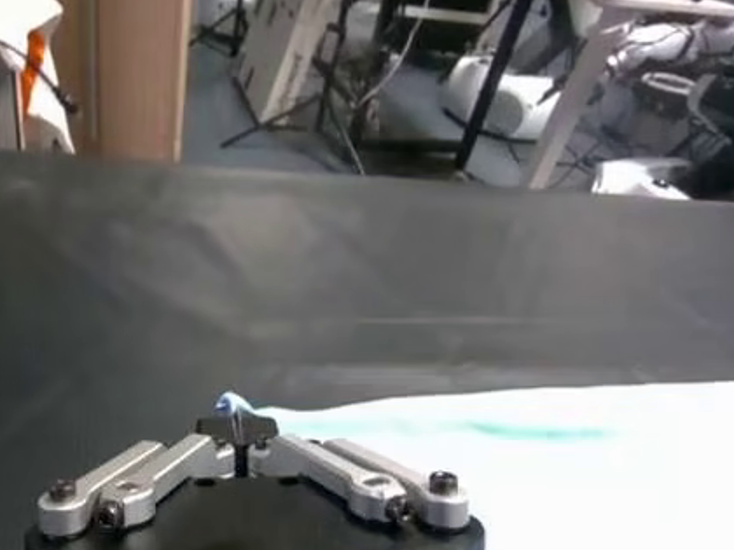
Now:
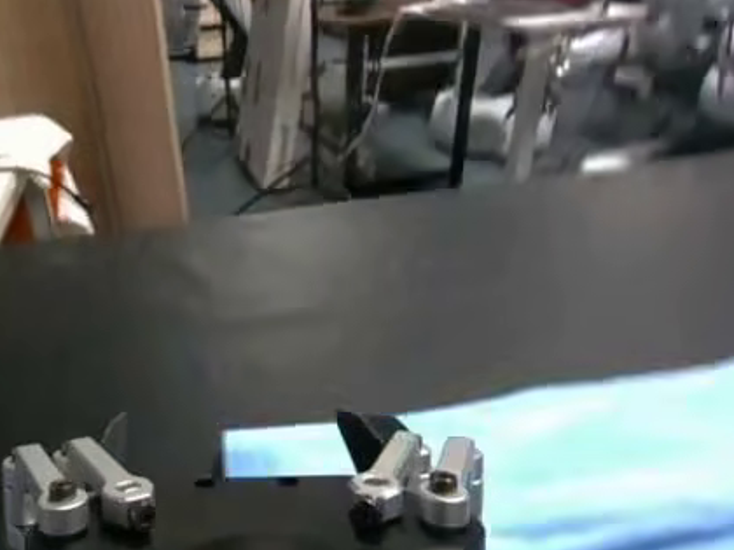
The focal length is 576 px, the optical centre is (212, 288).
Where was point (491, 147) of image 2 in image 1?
[505, 127]
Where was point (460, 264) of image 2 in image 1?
[625, 321]
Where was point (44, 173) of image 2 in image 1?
[18, 50]
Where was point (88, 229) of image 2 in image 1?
[63, 136]
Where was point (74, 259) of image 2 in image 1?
[40, 190]
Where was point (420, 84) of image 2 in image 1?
[441, 41]
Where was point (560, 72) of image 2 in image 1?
[612, 62]
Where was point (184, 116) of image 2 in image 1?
[185, 22]
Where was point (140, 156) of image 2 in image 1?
[137, 56]
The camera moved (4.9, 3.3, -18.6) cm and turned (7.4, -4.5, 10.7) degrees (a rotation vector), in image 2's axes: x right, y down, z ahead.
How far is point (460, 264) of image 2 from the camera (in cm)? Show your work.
Match in image 1: (625, 321)
Lens distortion: small
Without the rotation = (625, 321) rotated by (-7.4, 4.5, -10.7) degrees = (707, 313)
Disparity in x = 707 - 460 = 247 px
Pixels from centre = 707 - 212 = 495 px
Depth = (focal length * move right - pixels from centre * move ahead) / disparity = (576 * 4.9 - 495 * (-18.6)) / 247 = (2822.4 - (-9207)) / 247 = 12029.4 / 247 = 48.7 cm
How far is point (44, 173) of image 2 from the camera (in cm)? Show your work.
Match in image 1: (18, 50)
Lens distortion: small
Without the rotation = (18, 50) rotated by (-7.4, 4.5, -10.7) degrees = (42, 170)
Disparity in y = 170 - 173 = -3 px, too small to triangulate
Estimated depth ≈ 86.2 cm
